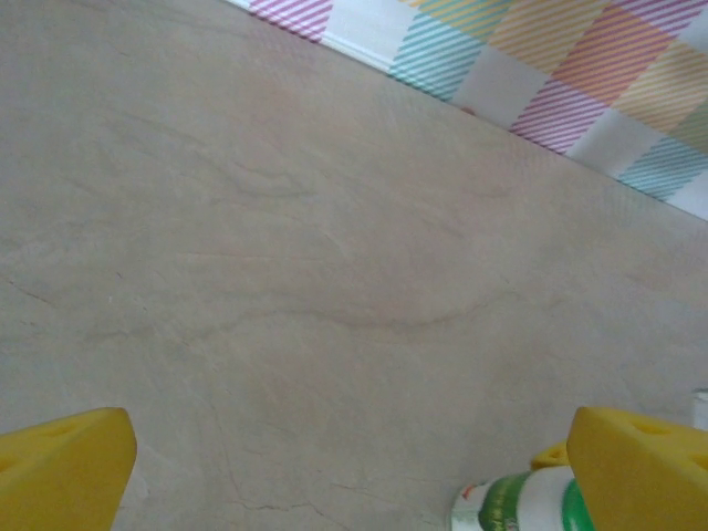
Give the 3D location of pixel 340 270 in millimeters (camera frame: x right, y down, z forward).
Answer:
(-6, 3, 333)

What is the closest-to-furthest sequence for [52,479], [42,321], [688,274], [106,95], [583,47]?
1. [52,479]
2. [42,321]
3. [106,95]
4. [583,47]
5. [688,274]

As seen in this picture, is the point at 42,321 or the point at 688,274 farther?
the point at 688,274

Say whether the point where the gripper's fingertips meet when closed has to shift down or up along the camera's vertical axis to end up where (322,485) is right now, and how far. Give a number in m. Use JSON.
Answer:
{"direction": "down", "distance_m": 0.087}

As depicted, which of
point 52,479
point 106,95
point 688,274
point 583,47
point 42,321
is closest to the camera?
point 52,479

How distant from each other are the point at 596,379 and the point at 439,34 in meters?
0.396

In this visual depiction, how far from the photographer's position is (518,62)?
502mm

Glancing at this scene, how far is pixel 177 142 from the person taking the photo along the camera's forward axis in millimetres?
345

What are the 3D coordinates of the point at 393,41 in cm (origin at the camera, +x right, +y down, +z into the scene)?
(5.3, -26.2, 50.2)

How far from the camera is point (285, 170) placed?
371 mm

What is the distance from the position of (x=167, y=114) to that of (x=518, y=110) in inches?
16.37

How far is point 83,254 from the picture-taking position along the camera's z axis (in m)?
0.266

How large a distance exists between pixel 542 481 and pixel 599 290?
0.305 meters

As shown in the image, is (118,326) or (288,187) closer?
(118,326)

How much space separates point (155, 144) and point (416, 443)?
290 millimetres

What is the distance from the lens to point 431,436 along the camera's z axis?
0.929ft

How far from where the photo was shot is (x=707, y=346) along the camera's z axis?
1.491 feet

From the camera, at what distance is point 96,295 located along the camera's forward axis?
0.255 m

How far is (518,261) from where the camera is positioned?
0.419 meters

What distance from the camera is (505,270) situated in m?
0.404

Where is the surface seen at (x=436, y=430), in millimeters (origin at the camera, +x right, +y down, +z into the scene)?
(59, 109, 287)

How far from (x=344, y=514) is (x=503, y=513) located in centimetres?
8.5

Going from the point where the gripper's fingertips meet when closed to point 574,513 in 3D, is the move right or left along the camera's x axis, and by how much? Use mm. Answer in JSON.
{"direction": "right", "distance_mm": 90}

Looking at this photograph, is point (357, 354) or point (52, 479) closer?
point (52, 479)

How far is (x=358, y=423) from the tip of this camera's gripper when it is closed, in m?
0.188

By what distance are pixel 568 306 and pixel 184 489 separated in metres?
0.355

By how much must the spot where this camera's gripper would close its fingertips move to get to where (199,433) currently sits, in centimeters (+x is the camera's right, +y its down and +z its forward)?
(-8.1, 5.5, 14.2)
